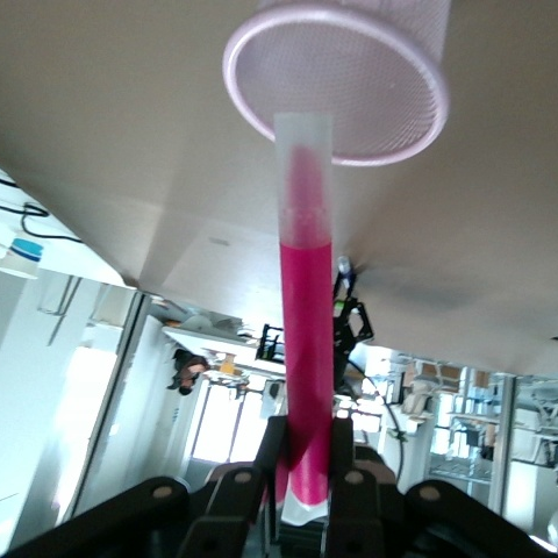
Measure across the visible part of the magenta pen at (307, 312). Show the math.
True size ≈ 1.4 cm
Opposite edges: (282, 312), (331, 312)
Size in the image = 331 - 282 = 49 px
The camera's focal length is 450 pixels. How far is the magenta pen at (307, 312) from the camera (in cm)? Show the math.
Distance from the camera = focal length * true size / size in the image = 450 * 1.4 / 49 = 12.9 cm
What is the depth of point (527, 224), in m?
0.448
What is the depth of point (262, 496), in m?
0.113
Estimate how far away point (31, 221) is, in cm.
75.9
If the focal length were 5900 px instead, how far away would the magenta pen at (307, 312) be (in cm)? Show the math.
Distance from the camera = focal length * true size / size in the image = 5900 * 1.4 / 49 = 168.6 cm
